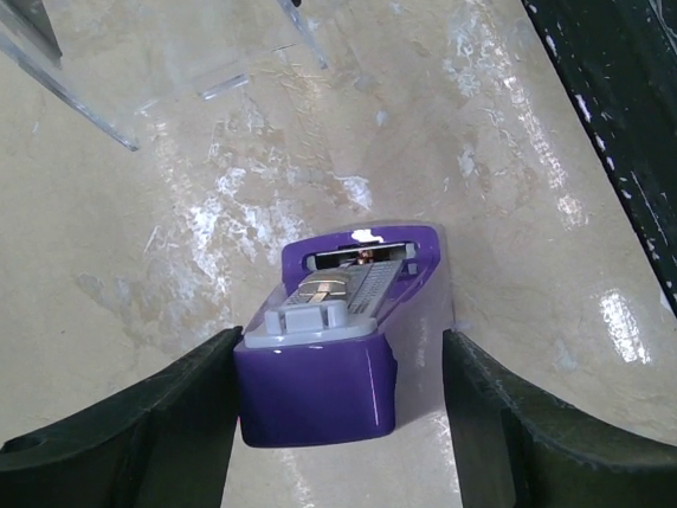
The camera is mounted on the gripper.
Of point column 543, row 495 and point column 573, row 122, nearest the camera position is point column 543, row 495.
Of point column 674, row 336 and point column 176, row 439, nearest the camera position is point column 176, row 439.
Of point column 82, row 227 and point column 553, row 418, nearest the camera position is point column 553, row 418.
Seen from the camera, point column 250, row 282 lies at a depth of 330mm.
